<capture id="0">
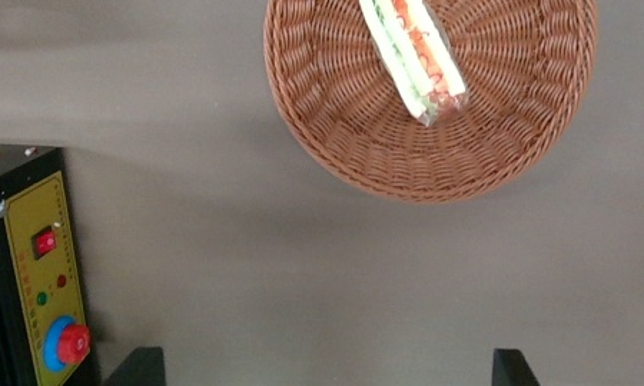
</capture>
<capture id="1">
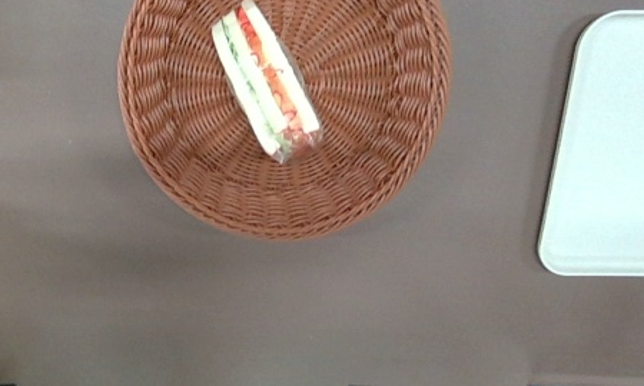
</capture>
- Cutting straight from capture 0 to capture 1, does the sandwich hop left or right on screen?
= left
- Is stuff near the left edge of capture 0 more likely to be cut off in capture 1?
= yes
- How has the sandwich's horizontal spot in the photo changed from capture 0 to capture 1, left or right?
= left
